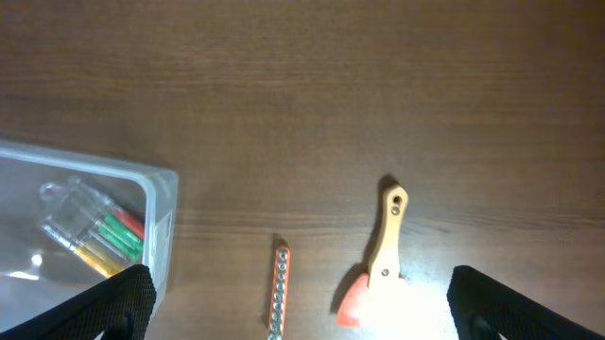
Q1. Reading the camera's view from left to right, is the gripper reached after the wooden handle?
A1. no

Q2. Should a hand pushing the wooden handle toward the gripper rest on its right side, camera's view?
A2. yes

